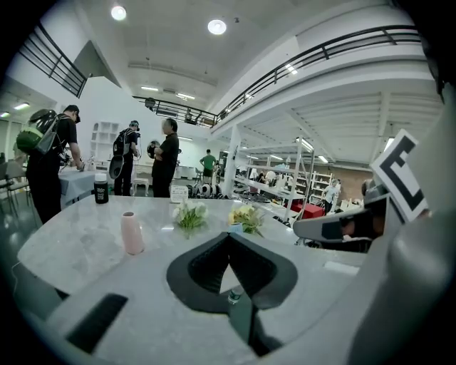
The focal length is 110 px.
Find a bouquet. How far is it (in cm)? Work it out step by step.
Location: (247, 216)
Opposite edges: (229, 214), (262, 222)
Apparent size = sqrt((262 - 229)**2 + (222 - 214)**2) = 34 px
Actual size ~ 16.2 cm
Depth = focal length * actual size / apparent size = 110 * 16.2 / 34 = 52.4 cm
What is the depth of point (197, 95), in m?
4.841
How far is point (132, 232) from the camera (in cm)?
21.4
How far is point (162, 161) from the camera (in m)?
1.214
